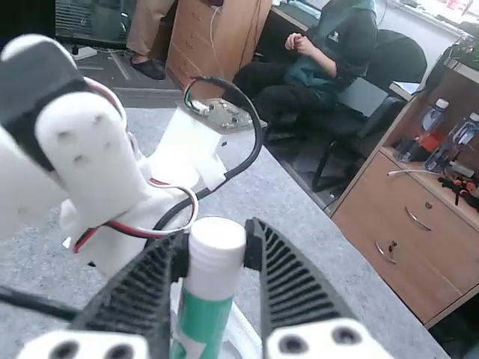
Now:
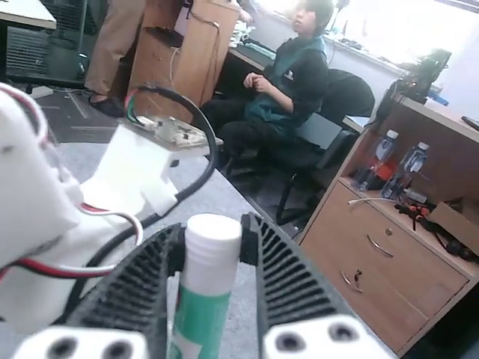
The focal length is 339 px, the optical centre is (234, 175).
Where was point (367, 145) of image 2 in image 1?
[414, 114]
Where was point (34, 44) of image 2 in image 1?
[79, 4]
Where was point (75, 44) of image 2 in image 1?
[116, 3]
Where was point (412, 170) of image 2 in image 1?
[461, 142]
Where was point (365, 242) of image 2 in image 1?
[403, 214]
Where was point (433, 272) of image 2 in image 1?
[472, 248]
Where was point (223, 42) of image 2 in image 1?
[265, 1]
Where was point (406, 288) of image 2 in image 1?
[441, 262]
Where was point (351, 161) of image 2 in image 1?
[395, 130]
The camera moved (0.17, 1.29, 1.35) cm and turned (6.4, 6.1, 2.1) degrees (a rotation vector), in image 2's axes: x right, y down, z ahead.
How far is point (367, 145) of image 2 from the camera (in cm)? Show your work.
Match in image 1: (414, 114)
Lens distortion: small
Corrected for the turn = (414, 114) rotated by (-6.4, -6.1, -2.1) degrees = (366, 149)
Shift in y = 149 - 145 = 4 px, too small to triangulate
Depth by eye ~ 107.7 cm
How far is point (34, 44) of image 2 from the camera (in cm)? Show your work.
Match in image 1: (79, 4)
Lens distortion: small
Corrected for the turn = (79, 4) rotated by (-6.4, -6.1, -2.1) degrees = (36, 47)
Shift in y = 47 - 44 = 3 px, too small to triangulate
Depth by eye ~ 185.6 cm
